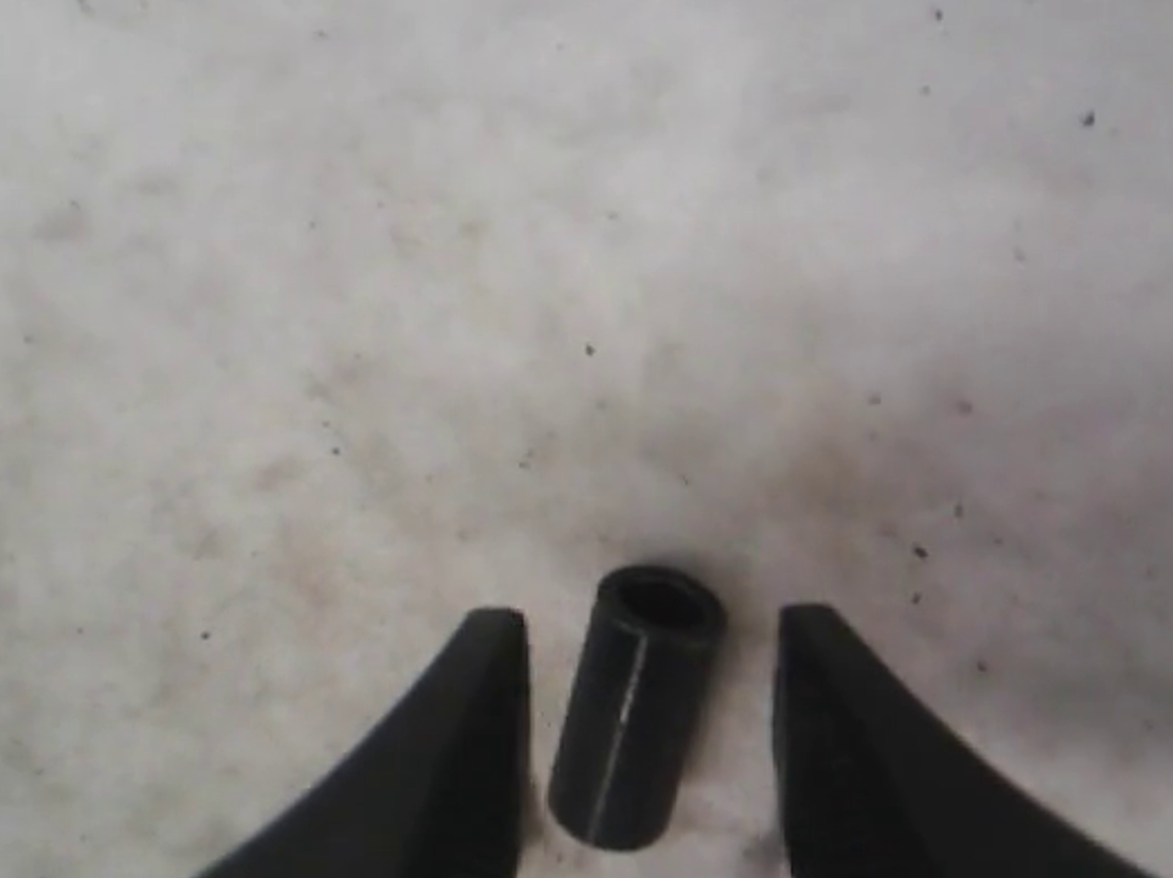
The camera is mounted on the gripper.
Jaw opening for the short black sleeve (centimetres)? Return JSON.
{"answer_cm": 1.8}
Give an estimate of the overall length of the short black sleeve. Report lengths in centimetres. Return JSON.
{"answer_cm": 3.9}
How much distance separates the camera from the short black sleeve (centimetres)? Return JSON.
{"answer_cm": 14.5}
